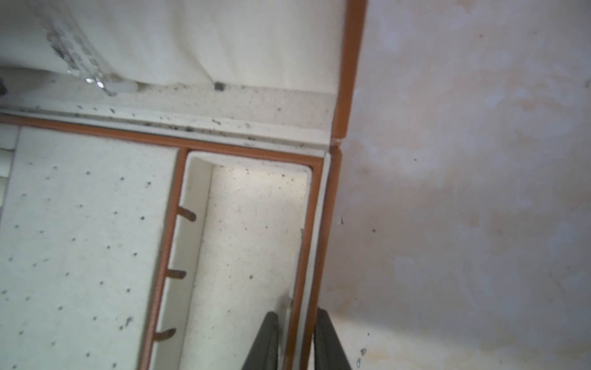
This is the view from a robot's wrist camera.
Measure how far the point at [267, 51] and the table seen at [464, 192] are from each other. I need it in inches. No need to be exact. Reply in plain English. The Euclidean distance from the point at [267, 51] to the table seen at [464, 192] measures 5 in.
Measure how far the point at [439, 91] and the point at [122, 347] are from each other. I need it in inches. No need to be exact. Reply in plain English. The Euclidean distance from the point at [439, 91] to the point at [122, 347] measures 8 in.
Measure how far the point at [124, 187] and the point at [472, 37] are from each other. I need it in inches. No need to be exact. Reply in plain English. The Euclidean distance from the point at [124, 187] to the point at [472, 37] measures 8 in.
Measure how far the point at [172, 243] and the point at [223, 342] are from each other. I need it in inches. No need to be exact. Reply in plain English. The Euclidean distance from the point at [172, 243] to the point at [223, 342] measures 2 in.
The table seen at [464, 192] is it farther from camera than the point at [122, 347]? yes
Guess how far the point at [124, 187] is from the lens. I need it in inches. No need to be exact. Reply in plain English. The estimated depth of the point at [124, 187] from the camera is 4 in.
